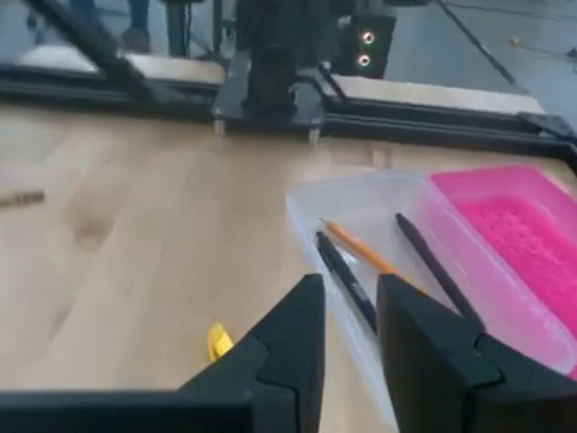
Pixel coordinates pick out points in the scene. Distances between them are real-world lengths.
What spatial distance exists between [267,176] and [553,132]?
36.8 cm

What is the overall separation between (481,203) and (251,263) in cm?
24.4

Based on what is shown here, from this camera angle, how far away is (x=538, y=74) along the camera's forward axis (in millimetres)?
3307

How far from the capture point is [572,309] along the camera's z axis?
347 mm

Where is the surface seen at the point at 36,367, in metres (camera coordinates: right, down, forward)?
(-0.151, 0.090, 0.281)

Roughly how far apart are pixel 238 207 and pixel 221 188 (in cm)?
3.3

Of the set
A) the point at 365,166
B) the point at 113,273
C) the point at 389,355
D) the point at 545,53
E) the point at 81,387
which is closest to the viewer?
the point at 389,355

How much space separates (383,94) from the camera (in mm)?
637

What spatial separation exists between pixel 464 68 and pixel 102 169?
3.330m

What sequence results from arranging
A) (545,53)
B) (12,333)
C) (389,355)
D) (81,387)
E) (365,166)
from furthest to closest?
1. (545,53)
2. (365,166)
3. (12,333)
4. (81,387)
5. (389,355)

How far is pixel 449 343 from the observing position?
70 mm

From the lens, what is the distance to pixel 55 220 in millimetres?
387

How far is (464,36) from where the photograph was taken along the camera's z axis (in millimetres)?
3816

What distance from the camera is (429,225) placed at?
0.402 meters

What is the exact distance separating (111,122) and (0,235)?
0.195 meters

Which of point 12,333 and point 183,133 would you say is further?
point 183,133

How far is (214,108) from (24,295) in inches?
10.80

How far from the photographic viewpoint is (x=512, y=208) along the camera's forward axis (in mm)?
449

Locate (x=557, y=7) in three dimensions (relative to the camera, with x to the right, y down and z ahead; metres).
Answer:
(2.650, -2.052, 4.341)

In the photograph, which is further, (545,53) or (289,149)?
(545,53)

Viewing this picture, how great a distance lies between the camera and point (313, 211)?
1.312 feet

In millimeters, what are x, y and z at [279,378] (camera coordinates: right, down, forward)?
(-1, 21, 60)

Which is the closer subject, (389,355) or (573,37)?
(389,355)
